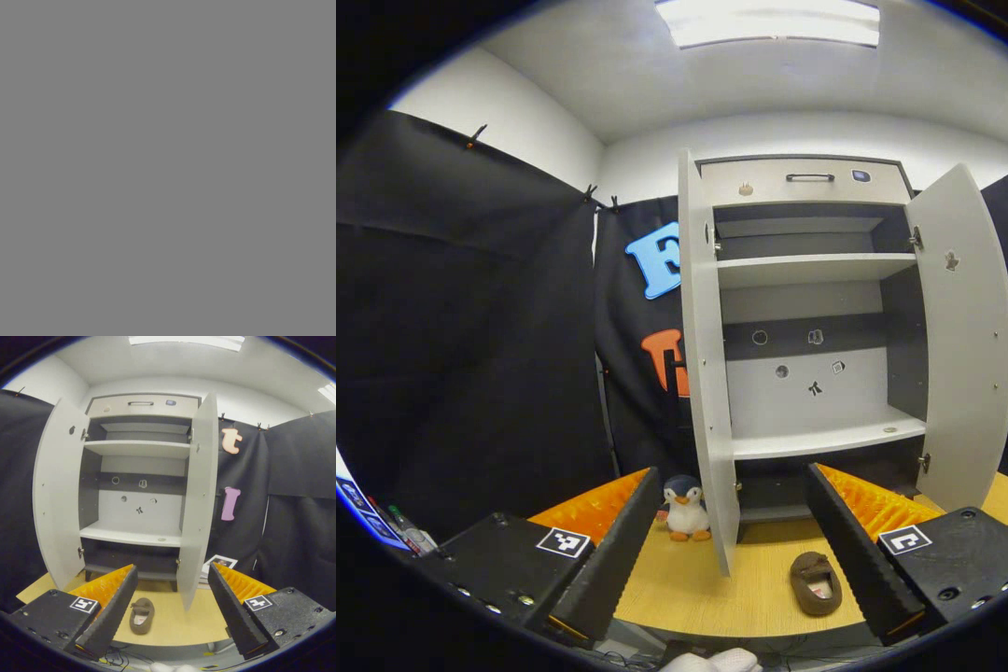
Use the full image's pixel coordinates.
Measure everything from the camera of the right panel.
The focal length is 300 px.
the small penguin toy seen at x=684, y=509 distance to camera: 73 cm
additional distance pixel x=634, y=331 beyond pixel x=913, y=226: 86 cm
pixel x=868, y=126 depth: 131 cm
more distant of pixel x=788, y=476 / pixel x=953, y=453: Pixel x=788, y=476
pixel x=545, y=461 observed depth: 99 cm
